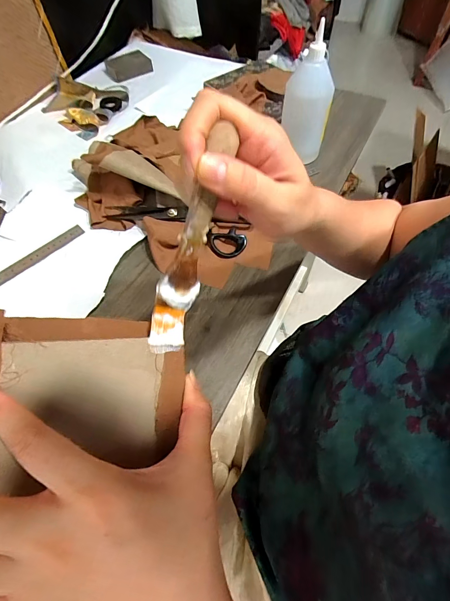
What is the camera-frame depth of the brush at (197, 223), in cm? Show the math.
Opposite edges: (225, 122), (159, 354)
Real size parallel to the image plane ≈ 15.1 cm
Apparent size = √((225 − 159)² + (354 − 122)²) = 241 px
Focal length ≈ 310 px
Depth = focal length × real size ÷ apparent size = 310 × 15.1 ÷ 241 = 19.4 cm
